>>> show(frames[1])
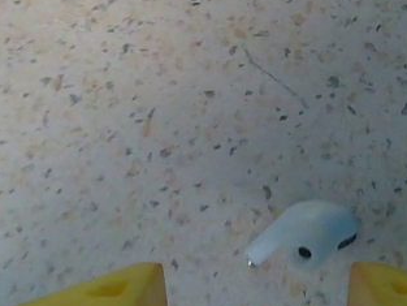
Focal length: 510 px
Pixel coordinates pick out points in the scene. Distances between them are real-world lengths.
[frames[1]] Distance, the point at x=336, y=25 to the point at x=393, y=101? approximately 2.9 centimeters
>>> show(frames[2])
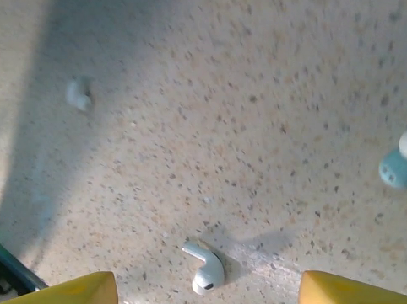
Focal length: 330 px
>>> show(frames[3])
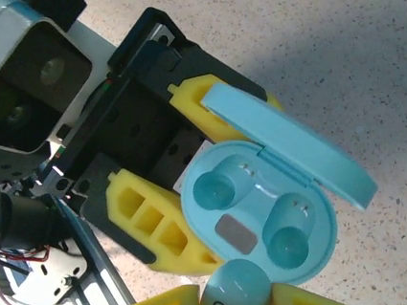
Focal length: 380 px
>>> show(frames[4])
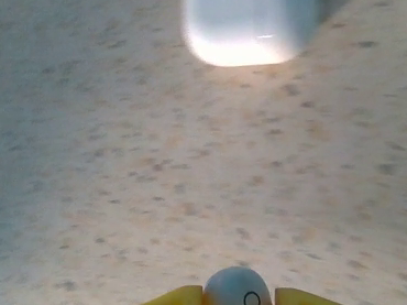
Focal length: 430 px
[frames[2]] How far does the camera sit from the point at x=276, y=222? approximately 16.3 centimeters
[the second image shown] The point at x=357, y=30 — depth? approximately 14.5 centimeters
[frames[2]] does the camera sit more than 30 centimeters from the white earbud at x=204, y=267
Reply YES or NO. NO
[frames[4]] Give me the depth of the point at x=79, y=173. approximately 18.5 centimeters
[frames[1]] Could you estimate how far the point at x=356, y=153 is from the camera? approximately 14.2 centimeters
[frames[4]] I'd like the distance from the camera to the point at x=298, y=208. approximately 14.1 centimeters
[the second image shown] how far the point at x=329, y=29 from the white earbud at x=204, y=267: approximately 13.3 centimeters
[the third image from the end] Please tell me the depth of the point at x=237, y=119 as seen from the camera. approximately 18.1 centimeters
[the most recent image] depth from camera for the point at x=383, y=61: approximately 12.9 centimeters
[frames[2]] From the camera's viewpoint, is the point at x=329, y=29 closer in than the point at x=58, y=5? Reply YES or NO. YES
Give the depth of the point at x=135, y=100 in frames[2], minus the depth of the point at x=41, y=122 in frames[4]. 3.8 centimeters
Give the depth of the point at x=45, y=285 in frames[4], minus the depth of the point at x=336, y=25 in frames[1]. 4.6 centimeters
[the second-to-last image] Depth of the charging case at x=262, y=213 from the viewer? approximately 12.9 centimeters
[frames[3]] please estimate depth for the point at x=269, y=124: approximately 9.8 centimeters
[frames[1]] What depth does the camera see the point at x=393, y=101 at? approximately 13.9 centimeters
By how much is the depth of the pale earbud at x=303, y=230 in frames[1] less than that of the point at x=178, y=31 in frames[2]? 7.0 centimeters
